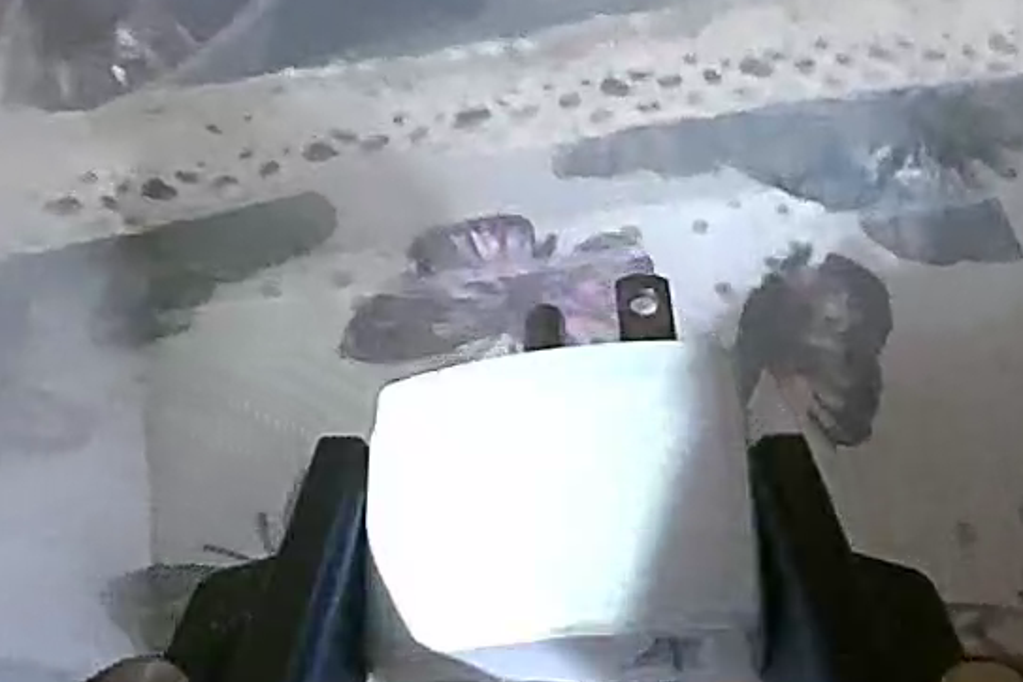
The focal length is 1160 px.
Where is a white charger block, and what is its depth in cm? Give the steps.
Pixel: (560, 505)
Opposite edges: (368, 547), (752, 530)
Span in the image = √((752 - 368)² + (547 - 530)²) = 384 px
Physical span ≈ 3.4 cm
Distance from the camera = focal length × physical span / span in the image = 1160 × 3.4 / 384 = 10.3 cm
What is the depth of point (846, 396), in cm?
20.4
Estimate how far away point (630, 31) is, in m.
0.240
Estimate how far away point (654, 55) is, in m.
0.247
